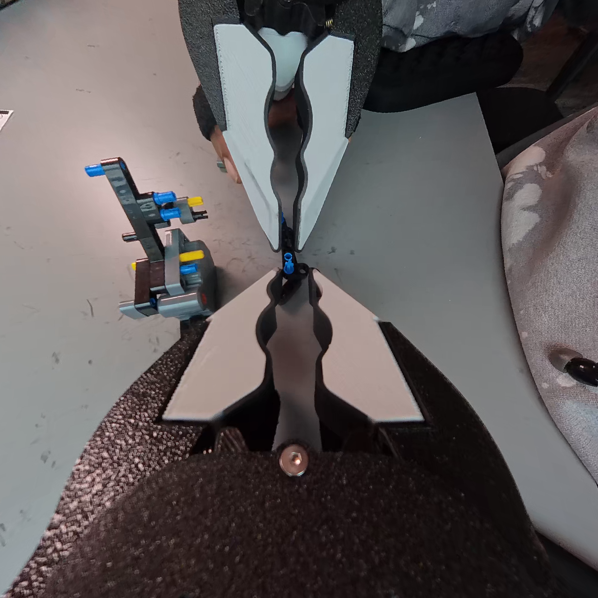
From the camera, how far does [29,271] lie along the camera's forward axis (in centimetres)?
18.3

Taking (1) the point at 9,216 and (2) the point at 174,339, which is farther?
(1) the point at 9,216

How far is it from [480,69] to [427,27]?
0.062m

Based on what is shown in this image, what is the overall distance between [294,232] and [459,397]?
11.6 centimetres

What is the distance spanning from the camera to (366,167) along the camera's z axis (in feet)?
0.688

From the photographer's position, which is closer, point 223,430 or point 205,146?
point 223,430

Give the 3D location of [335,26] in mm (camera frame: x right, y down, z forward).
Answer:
(17, -128, 118)

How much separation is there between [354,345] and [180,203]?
13.0 centimetres

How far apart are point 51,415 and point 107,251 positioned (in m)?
0.111

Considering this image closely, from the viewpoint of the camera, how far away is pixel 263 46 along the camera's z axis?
0.116 metres

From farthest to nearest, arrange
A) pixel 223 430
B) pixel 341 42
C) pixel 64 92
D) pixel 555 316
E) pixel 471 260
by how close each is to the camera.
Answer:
pixel 64 92 → pixel 471 260 → pixel 555 316 → pixel 341 42 → pixel 223 430

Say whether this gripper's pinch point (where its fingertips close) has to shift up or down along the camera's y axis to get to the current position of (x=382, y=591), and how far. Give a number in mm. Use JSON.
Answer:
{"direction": "down", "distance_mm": 58}

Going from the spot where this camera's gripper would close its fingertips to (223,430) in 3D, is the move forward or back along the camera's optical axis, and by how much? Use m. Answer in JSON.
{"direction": "back", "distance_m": 0.093}

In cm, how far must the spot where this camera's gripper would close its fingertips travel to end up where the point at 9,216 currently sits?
24.1

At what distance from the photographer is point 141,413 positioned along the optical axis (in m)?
0.064

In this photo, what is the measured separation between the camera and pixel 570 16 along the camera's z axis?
21.3 cm

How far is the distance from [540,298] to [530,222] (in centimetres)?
5.7

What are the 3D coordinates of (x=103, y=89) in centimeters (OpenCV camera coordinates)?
(-19.6, -21.0, 25.1)

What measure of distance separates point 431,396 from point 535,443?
12.9 centimetres

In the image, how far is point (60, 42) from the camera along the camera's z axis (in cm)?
28.0

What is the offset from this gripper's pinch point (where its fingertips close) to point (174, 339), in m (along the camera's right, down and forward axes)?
(-0.081, 0.041, 0.011)

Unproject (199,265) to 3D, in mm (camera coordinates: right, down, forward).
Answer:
(-59, -20, 147)

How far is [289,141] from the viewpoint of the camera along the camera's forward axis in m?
0.221

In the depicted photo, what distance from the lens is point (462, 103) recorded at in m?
0.233

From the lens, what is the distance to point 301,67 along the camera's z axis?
4.75 inches

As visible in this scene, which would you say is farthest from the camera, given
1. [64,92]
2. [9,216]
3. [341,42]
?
[64,92]

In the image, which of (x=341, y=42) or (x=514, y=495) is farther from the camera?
(x=341, y=42)
